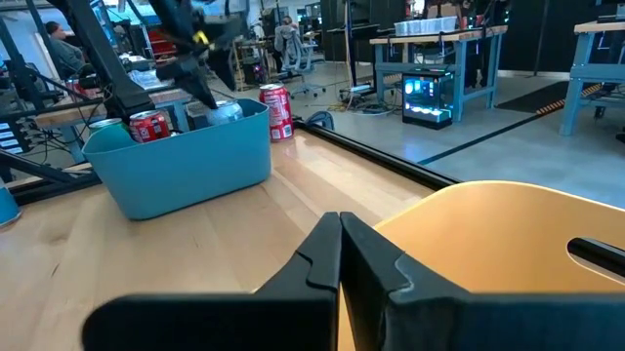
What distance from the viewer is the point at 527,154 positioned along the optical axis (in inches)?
101.75

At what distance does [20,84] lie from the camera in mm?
2216

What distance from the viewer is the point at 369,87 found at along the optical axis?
15.841ft

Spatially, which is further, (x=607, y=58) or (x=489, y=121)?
(x=489, y=121)

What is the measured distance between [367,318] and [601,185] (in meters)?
2.709

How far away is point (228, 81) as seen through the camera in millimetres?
575

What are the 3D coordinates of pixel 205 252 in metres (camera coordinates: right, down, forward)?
(-0.132, 0.094, 0.391)

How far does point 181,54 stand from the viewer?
48.4cm

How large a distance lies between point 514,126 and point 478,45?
51.93 inches

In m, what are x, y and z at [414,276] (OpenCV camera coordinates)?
(0.021, 0.020, 0.064)

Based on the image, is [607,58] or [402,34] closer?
[607,58]

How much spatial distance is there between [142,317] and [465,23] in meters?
4.265

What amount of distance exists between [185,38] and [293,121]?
0.371 metres

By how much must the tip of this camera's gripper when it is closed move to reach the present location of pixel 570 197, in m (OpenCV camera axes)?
(0.144, -0.006, 0.077)

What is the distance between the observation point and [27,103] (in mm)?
2248

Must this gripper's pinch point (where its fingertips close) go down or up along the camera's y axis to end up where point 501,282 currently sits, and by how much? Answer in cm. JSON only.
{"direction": "down", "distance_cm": 5.8}

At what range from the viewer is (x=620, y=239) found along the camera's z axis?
0.171 m

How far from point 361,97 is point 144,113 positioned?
4.648 m

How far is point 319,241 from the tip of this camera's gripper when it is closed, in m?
0.030

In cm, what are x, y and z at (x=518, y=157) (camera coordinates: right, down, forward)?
(168.4, -15.2, 255.5)

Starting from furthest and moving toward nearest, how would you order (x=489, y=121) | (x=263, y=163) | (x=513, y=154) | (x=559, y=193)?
(x=489, y=121) > (x=513, y=154) > (x=263, y=163) > (x=559, y=193)

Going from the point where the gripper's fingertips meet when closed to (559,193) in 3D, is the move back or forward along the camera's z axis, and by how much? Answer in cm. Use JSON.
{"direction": "forward", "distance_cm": 8.1}

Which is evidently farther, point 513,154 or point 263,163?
point 513,154

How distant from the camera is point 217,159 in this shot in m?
0.479

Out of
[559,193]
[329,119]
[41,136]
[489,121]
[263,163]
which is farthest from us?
[489,121]

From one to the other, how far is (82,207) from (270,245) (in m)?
0.390

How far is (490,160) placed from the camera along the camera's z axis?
2.584 meters
